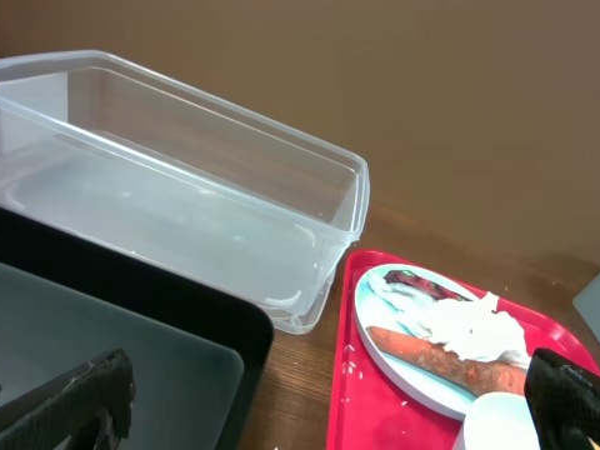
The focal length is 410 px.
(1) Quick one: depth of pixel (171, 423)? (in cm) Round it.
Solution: 25 centimeters
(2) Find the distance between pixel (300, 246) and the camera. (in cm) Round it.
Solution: 31 centimeters
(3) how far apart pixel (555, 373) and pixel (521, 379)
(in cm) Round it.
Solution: 29 centimeters
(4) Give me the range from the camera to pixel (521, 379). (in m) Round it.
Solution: 0.32 meters
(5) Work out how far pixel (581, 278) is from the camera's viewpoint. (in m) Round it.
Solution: 0.62 meters
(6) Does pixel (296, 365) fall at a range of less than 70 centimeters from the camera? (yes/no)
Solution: Yes
